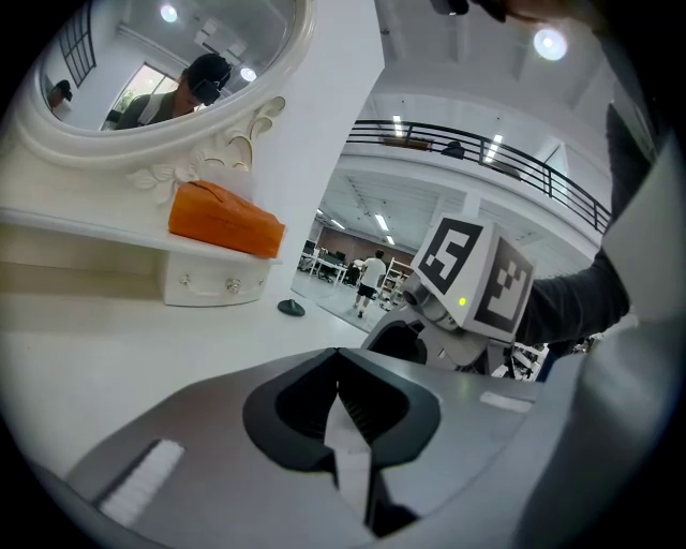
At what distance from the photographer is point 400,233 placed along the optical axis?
422.5 centimetres

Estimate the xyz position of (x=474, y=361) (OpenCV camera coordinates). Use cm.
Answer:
(8.6, 5.6, 7.8)

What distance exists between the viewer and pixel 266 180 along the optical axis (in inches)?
13.03

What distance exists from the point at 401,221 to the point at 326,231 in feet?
7.636

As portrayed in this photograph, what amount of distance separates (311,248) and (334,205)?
1494 mm

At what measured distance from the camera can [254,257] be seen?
226 mm

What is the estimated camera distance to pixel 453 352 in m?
0.094

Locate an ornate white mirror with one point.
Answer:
(162,75)

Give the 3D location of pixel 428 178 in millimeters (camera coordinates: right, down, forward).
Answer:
(1260, -1342, 1918)

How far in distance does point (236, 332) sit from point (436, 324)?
220 mm

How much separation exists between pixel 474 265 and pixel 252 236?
24.4 centimetres

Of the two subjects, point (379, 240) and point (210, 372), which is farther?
point (379, 240)

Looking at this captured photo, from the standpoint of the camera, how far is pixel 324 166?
0.513 meters

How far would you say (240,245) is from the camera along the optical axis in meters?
0.204

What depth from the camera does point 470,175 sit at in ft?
5.487

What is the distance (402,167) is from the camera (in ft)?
6.764

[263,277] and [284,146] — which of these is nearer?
[263,277]

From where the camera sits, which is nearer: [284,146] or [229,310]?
[229,310]
